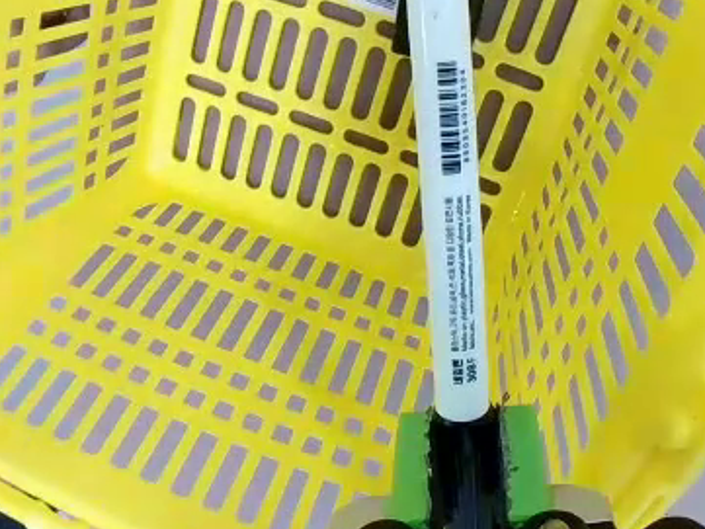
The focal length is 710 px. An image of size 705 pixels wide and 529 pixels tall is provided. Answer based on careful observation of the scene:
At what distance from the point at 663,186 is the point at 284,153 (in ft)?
0.662

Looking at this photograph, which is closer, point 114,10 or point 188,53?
point 114,10

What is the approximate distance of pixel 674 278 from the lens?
15.6cm

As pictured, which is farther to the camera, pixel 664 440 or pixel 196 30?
pixel 196 30

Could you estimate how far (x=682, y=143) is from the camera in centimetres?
17.0

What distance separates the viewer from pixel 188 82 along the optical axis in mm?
330

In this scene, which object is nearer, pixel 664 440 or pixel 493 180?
pixel 664 440

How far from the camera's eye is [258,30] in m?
0.310

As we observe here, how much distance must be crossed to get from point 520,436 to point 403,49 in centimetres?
19.7

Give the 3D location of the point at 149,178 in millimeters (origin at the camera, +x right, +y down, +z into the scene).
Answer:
(-103, -43, 348)

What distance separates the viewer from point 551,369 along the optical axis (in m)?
0.224

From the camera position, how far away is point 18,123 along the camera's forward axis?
0.249 m

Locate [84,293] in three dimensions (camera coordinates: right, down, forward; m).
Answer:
(-0.114, 0.013, 0.287)

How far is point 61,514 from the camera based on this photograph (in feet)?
0.721

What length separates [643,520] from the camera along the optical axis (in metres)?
0.151

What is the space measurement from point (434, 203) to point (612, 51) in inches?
6.87

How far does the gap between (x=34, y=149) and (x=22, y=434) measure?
0.368 feet

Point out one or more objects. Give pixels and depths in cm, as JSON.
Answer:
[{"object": "open yellow basket", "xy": [243, 59], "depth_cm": 31.8}]
